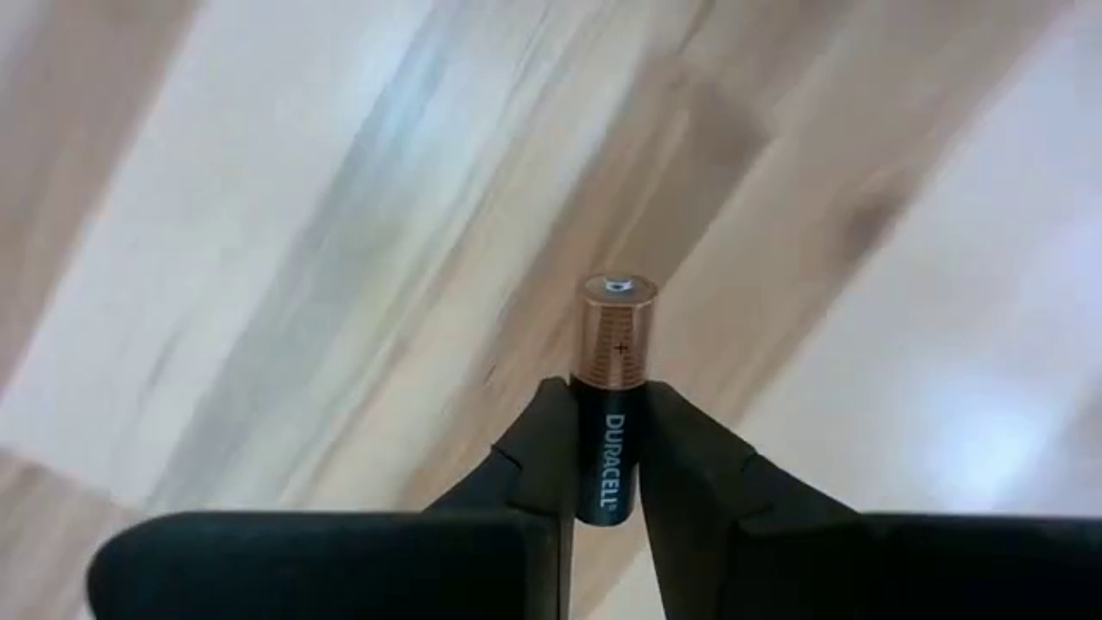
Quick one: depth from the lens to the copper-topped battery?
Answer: ~9.5 cm
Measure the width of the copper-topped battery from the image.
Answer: ~1.2 cm
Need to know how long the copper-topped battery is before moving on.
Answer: ~2.0 cm
